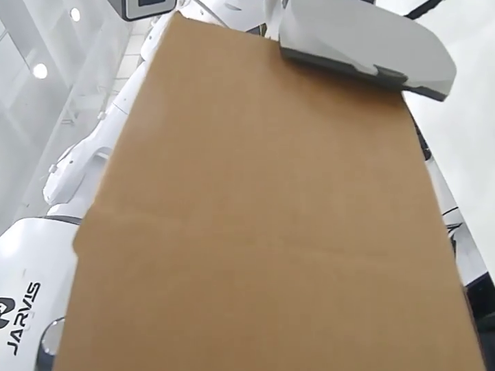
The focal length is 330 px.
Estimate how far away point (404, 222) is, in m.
0.073
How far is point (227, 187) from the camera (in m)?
0.072
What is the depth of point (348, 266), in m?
0.065
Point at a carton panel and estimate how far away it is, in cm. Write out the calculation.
Location: (272, 244)
Edge pixels: (76, 236), (468, 305)
Size in the image = sqrt((468 - 76)**2 + (305 - 236)**2) = 398 px
Physical size ~ 7.8 cm
Distance = focal length * physical size / size in the image = 330 * 7.8 / 398 = 6.5 cm
